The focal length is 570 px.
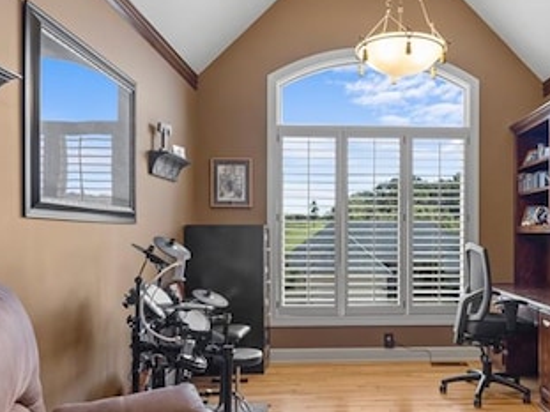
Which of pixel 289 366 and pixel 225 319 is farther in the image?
pixel 289 366

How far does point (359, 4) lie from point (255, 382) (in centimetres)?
364

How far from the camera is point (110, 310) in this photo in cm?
349

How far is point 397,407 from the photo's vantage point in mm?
3926

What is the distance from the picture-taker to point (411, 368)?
5.02m

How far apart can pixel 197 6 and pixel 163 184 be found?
4.50 ft

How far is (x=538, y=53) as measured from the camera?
16.5 ft

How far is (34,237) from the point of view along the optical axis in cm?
265

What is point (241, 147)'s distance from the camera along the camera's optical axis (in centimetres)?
561

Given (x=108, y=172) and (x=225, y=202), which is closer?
(x=108, y=172)

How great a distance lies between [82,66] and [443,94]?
141 inches

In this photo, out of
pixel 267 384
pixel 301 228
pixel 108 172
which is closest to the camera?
pixel 108 172

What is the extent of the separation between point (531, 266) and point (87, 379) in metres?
4.03

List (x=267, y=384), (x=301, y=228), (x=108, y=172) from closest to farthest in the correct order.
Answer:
(x=108, y=172), (x=267, y=384), (x=301, y=228)

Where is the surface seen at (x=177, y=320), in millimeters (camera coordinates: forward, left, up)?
(3164, 508, -625)

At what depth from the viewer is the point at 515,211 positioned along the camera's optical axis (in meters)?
5.31

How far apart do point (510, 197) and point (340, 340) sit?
85.6 inches

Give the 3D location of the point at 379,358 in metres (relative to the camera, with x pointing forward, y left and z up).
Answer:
(5.33, -1.01, -1.46)

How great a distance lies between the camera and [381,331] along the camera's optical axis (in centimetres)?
540

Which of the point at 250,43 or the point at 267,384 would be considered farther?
the point at 250,43

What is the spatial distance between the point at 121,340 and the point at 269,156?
250 centimetres

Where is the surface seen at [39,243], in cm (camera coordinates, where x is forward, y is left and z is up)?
(270, 101, -17)

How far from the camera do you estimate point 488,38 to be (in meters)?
5.44
